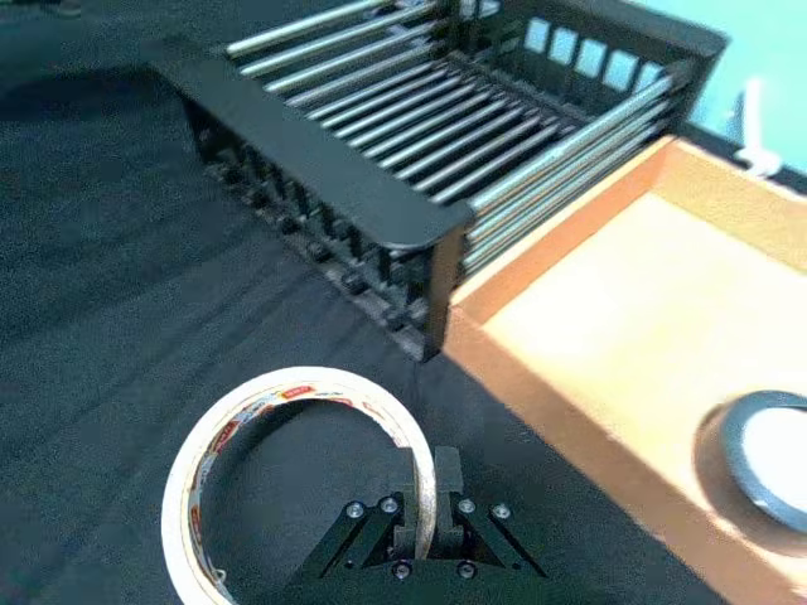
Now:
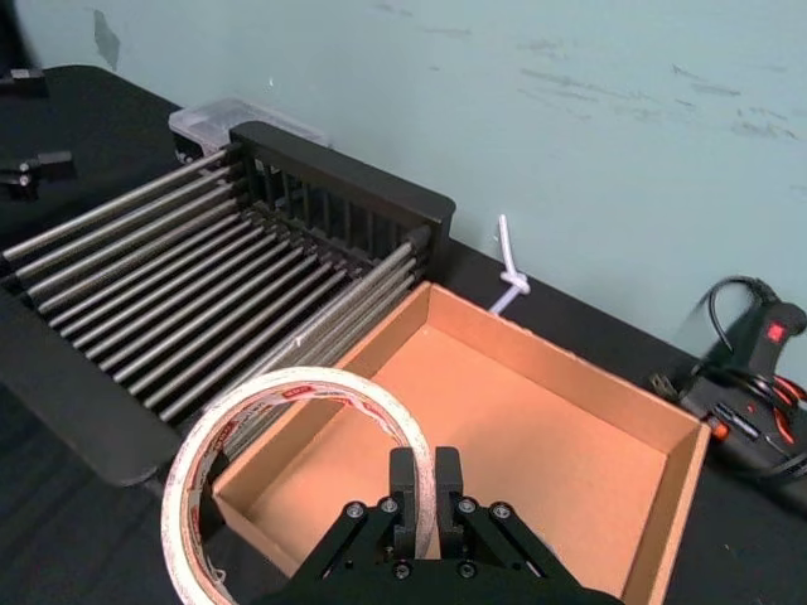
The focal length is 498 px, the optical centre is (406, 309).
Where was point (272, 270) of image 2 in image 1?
[474, 118]
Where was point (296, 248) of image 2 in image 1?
[498, 101]
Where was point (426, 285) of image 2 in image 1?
[668, 140]
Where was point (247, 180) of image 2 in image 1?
[450, 23]
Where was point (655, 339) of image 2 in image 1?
out of view
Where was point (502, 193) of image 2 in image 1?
[763, 48]
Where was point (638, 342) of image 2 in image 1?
out of view
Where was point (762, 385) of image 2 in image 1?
out of view
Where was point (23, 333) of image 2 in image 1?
[263, 107]
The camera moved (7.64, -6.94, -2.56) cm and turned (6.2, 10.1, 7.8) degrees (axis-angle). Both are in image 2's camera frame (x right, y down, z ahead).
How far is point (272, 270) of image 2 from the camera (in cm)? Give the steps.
Same point in image 1: (474, 118)
Lens distortion: small
Corrected for the turn = (474, 118) rotated by (-6.2, -10.1, -7.8) degrees = (363, 177)
Shift in y = 177 - 270 = -93 px
Pixels from centre = 177 - 309 = -132 px
Depth = (focal length * move down - pixels from centre * move ahead) / shift = (498 * (-6.94) - (-132) * (-2.56)) / (-93) = (-3456.12 - 337.92) / (-93) = -3794.04 / (-93) = 40.8 cm
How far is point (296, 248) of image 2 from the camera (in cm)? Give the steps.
Same point in image 1: (498, 101)
Lens distortion: small
Corrected for the turn = (498, 101) rotated by (-6.2, -10.1, -7.8) degrees = (384, 160)
Shift in x = 384 - 296 = 88 px
Pixels from centre = 384 - 406 = -22 px
Depth = (focal length * move right - pixels from centre * move ahead) / shift = (498 * 7.64 - (-22) * (-2.56)) / 88 = (3804.72 - 56.32) / 88 = 3748.4 / 88 = 42.6 cm
